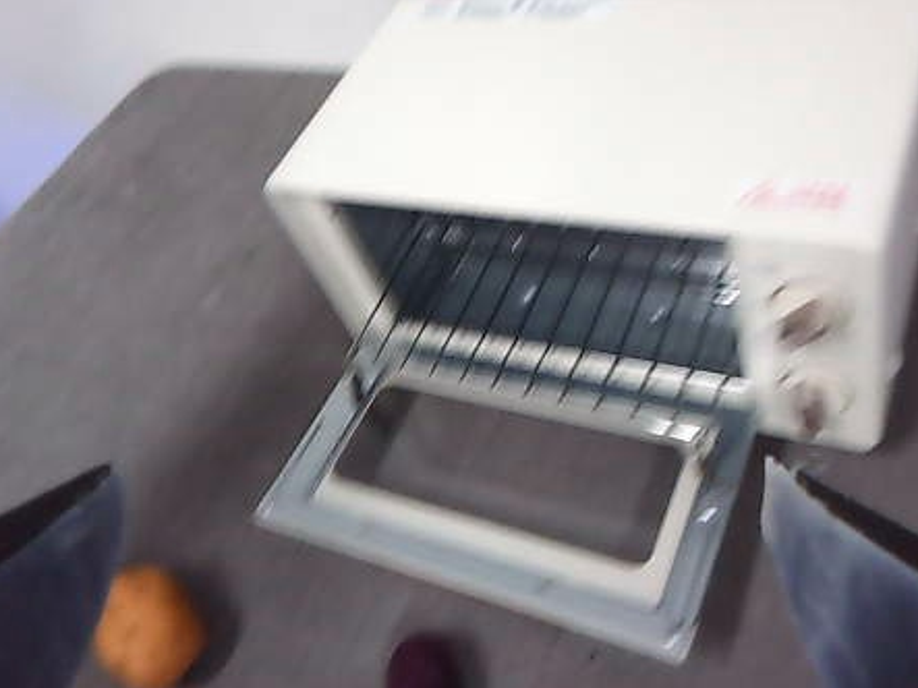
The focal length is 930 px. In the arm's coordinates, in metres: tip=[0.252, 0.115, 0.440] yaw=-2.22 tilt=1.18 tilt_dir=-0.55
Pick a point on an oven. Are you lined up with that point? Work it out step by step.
Oven: at (649, 104)
Going straight down, the gripper lands: below the picture
Offset right in the picture ≈ 0.066 m
Offset up in the picture ≈ 0.379 m
Picture right, in the arm's axes = (cos(yaw), sin(yaw)) = (cos(-2.22), sin(-2.22)) = (-0.605, -0.797)
Picture up, in the arm's axes = (-sin(yaw), cos(yaw)) = (0.797, -0.605)
Move = offset right × picture right + offset up × picture up = 0.066 × (-0.605, -0.797) + 0.379 × (0.797, -0.605) = (0.262, -0.282) m
New position = tip + move = (0.252, 0.115) + (0.262, -0.282) = (0.514, -0.167) m
Distance to move = √(0.262² + (-0.282)²) = 0.385 m
Lined up (within 0.02 m)? 0.385 ≥ 0.02, so no
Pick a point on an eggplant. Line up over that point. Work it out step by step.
Eggplant: at (421, 680)
Going straight down, the gripper lands: below the picture
Offset right in the picture ≈ -0.109 m
Offset up in the picture ≈ 0.151 m
Picture right, in the arm's axes = (cos(yaw), sin(yaw)) = (cos(-2.22), sin(-2.22)) = (-0.605, -0.797)
Picture up, in the arm's axes = (-sin(yaw), cos(yaw)) = (0.797, -0.605)
Move = offset right × picture right + offset up × picture up = -0.109 × (-0.605, -0.797) + 0.151 × (0.797, -0.605) = (0.186, -0.004) m
New position = tip + move = (0.252, 0.115) + (0.186, -0.004) = (0.438, 0.111) m
Distance to move = √(0.186² + (-0.004)²) = 0.186 m
Lined up already (within 0.02 m)? 0.186 ≥ 0.02, so no
